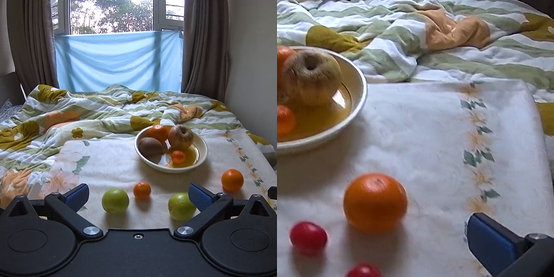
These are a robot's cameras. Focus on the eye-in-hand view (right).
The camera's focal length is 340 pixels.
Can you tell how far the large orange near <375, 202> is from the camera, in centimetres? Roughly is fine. I'd say 29 centimetres.
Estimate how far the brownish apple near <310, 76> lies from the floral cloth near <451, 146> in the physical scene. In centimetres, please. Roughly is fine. Around 18 centimetres, point to point.
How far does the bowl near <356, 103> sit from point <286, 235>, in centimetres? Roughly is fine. Approximately 18 centimetres.
